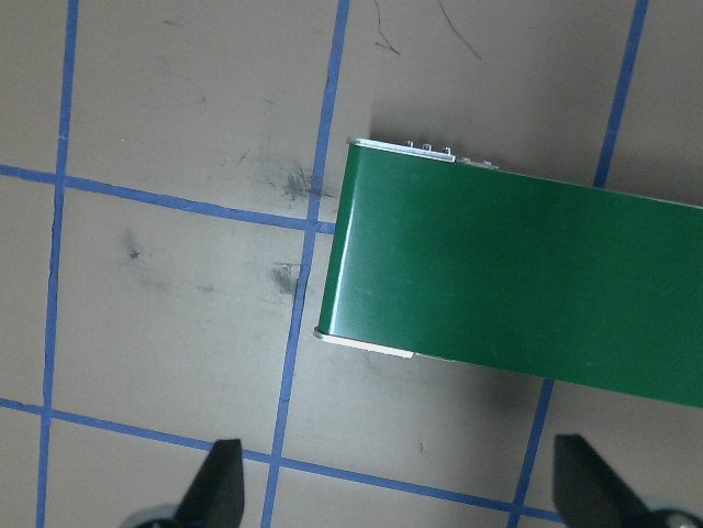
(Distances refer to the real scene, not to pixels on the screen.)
Prompt: distance from the point at (633, 246) to the point at (199, 79)?
Response: The 3D distance between the point at (633, 246) and the point at (199, 79) comes to 0.386m.

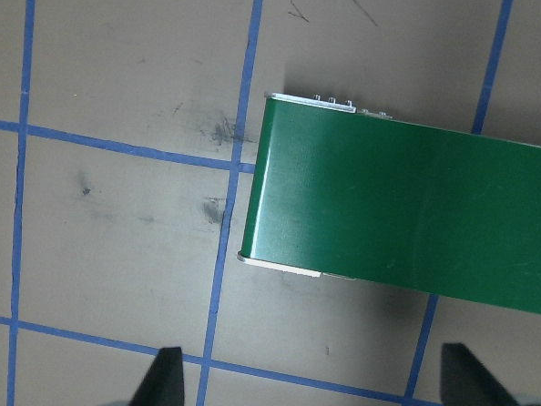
Prompt: distance from the point at (85, 222) to the point at (513, 202)?
Response: The 3D distance between the point at (85, 222) and the point at (513, 202) comes to 0.446m.

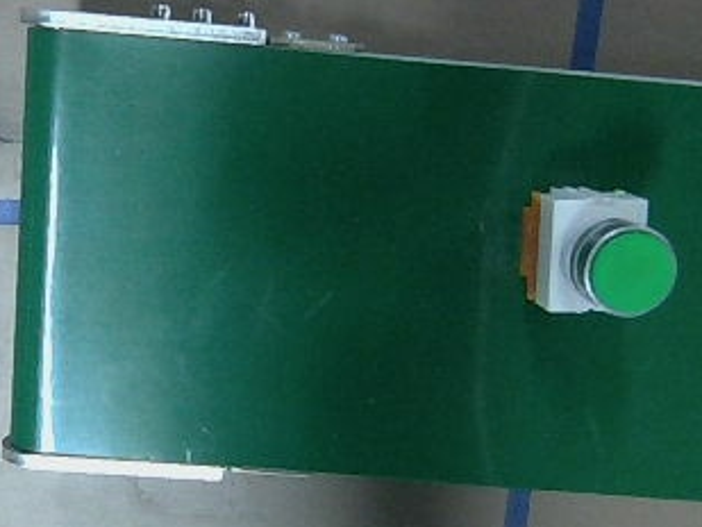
Prompt: distance from the point at (80, 523) to the point at (276, 105)?
Response: The 3D distance between the point at (80, 523) and the point at (276, 105) comes to 0.214m.

